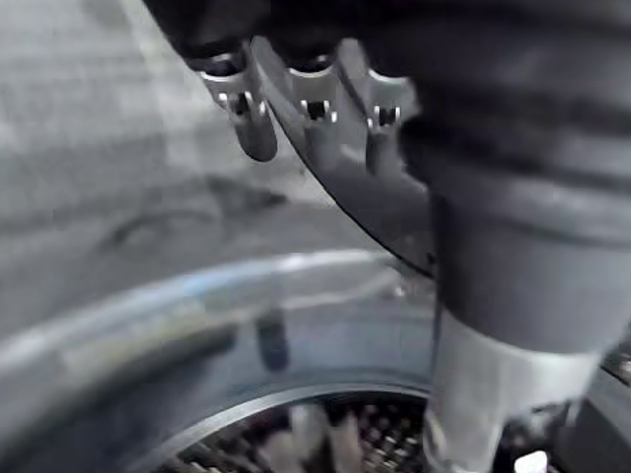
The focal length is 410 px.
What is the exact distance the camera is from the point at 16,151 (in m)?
0.46

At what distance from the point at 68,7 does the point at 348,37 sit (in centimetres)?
50.9

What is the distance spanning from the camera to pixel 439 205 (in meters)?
0.06

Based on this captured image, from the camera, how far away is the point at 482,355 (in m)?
0.07

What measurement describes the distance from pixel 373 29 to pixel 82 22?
518 mm

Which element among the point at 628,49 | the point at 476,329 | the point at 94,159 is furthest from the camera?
the point at 94,159

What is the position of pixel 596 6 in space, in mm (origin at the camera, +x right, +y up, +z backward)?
(31, 25, -42)

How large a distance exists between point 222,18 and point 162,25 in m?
0.03

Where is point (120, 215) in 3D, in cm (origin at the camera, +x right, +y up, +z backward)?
(-22.4, 2.4, -51.4)

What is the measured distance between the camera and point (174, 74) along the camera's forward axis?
20.72 inches

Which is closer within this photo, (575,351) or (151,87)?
(575,351)

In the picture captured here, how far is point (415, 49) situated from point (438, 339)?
0.05m

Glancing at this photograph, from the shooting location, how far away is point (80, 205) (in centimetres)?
49.4

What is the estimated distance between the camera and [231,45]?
108 millimetres

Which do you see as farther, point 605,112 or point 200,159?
point 200,159

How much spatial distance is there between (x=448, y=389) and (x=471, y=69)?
0.06 meters

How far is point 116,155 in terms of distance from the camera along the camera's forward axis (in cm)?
50.4

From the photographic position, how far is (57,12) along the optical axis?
461mm

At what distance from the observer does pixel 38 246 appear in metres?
0.48

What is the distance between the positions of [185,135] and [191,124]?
0.02 metres

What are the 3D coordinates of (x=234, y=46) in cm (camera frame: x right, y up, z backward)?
(-2.1, 5.0, -11.4)

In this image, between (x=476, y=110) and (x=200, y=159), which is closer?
(x=476, y=110)

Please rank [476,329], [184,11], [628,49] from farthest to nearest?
1. [184,11]
2. [476,329]
3. [628,49]
